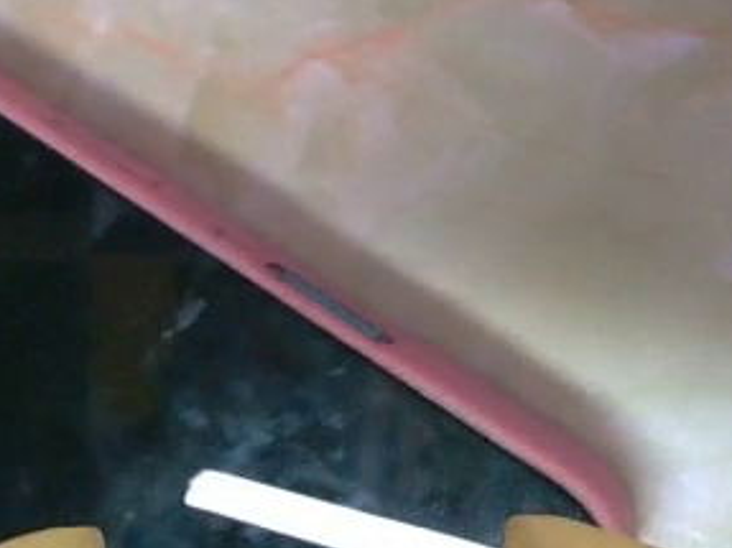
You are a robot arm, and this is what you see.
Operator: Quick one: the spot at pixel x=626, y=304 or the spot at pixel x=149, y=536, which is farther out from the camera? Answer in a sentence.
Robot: The spot at pixel x=149, y=536 is further.
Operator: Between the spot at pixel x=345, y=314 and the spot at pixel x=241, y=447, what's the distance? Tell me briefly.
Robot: About 1.0 inches.
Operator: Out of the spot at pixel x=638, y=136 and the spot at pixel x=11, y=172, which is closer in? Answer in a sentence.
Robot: The spot at pixel x=638, y=136 is nearer.
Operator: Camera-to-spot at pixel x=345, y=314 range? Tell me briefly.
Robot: Approximately 5.6 inches.
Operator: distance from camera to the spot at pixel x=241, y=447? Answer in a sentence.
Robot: It's about 5.9 inches away.
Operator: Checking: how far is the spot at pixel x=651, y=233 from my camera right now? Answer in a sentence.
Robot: It's about 5.2 inches away.
